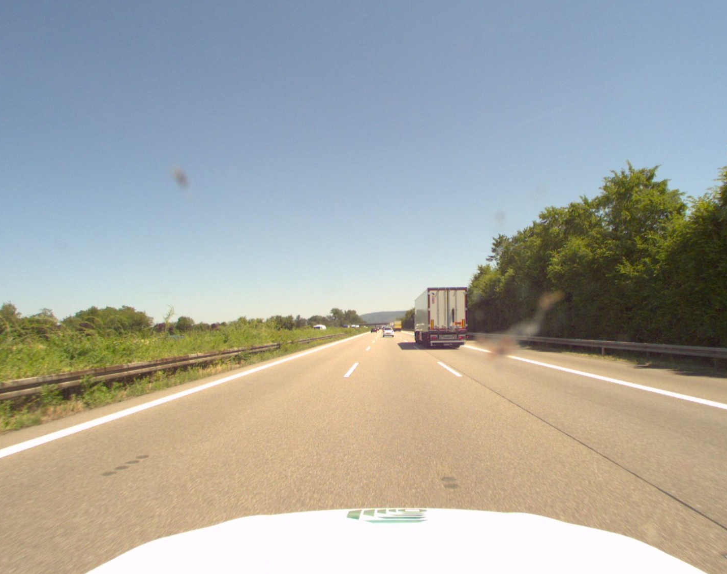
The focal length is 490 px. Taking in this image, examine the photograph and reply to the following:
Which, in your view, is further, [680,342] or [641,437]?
[680,342]

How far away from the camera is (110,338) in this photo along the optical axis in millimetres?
12564

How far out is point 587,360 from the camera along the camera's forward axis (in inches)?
785

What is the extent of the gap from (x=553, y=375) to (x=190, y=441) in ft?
36.9

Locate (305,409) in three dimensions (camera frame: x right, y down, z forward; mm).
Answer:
(-1069, 2259, 9040)

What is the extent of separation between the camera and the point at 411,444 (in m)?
6.16

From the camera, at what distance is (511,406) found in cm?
902

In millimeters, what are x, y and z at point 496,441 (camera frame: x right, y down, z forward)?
(1735, 1991, 6236)

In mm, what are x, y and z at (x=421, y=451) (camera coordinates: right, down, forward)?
(705, 1970, 5805)

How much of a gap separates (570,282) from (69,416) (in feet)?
99.1

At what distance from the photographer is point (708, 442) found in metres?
5.95

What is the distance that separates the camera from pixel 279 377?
603 inches

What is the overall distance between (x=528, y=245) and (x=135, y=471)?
3813 centimetres

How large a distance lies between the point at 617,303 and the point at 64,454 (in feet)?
85.2

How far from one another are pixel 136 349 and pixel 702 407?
41.0ft

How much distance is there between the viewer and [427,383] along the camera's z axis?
1280cm

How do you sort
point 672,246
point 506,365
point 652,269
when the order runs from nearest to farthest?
point 506,365, point 672,246, point 652,269

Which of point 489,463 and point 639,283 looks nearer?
point 489,463

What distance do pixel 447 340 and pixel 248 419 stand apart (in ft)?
88.9

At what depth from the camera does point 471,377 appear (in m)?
14.3

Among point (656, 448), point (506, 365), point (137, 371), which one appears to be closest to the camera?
point (656, 448)

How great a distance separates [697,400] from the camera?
940 centimetres

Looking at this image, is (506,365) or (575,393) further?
(506,365)
